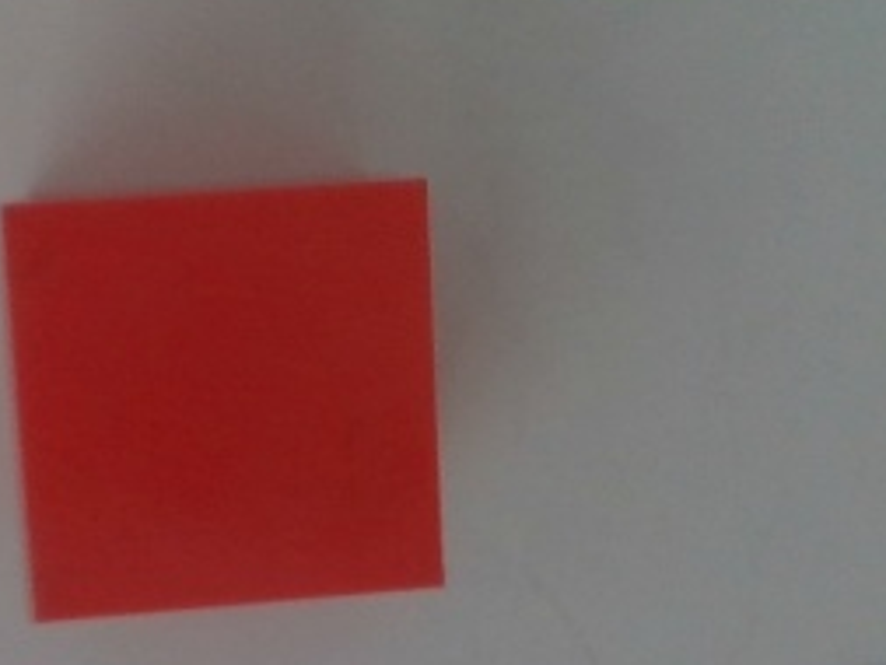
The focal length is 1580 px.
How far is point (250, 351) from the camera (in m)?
0.180
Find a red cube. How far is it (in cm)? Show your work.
Location: (222, 393)
Endpoints: (16, 413), (435, 385)
Size in the image = sqrt((435 - 16)^2 + (413 - 385)^2) = 420 px
Real size ≈ 4.8 cm
Depth = focal length * real size / size in the image = 1580 * 4.8 / 420 = 18.1 cm
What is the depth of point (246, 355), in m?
0.180
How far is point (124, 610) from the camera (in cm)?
18.3
